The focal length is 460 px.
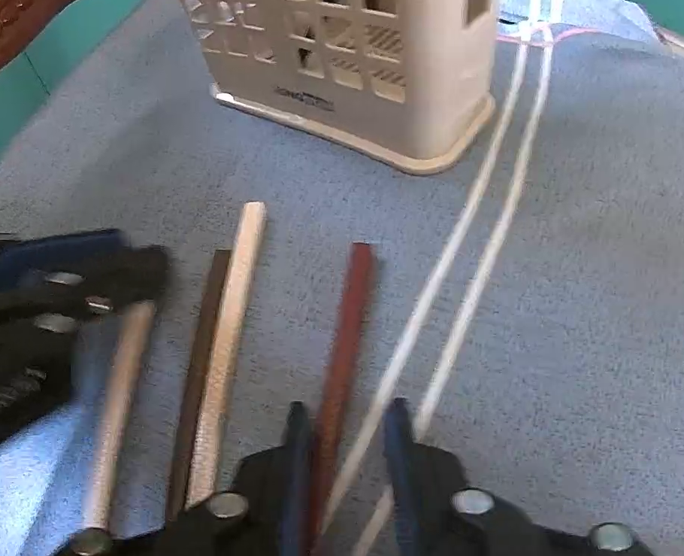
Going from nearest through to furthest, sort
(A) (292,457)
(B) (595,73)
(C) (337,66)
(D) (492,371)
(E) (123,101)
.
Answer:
(A) (292,457)
(D) (492,371)
(C) (337,66)
(B) (595,73)
(E) (123,101)

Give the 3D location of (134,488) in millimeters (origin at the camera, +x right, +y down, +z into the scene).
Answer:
(-63, 63, 120)

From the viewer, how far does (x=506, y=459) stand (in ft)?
0.376

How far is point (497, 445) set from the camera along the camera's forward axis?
0.385ft

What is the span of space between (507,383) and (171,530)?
97mm

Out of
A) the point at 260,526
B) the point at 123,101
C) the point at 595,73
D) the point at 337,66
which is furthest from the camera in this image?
the point at 123,101

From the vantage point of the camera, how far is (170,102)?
0.716 feet

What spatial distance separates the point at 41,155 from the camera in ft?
0.654

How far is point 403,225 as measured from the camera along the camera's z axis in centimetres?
16.1

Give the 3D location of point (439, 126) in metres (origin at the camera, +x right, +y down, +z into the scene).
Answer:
(0.035, -0.055, 0.159)

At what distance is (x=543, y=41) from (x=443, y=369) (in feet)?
0.592

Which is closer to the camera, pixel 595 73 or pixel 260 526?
pixel 260 526

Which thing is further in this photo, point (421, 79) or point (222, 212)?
point (222, 212)

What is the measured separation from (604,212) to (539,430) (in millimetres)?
85

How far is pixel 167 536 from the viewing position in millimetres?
68

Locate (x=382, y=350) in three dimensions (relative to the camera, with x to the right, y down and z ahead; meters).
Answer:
(0.012, 0.021, 0.137)

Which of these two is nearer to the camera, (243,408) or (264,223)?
(243,408)

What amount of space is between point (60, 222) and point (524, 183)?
197 mm

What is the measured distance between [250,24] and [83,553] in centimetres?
18.1

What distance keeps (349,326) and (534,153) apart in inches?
4.02

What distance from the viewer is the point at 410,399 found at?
12.8 cm

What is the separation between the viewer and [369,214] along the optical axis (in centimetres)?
16.5

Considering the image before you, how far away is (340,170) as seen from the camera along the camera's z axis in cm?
17.9
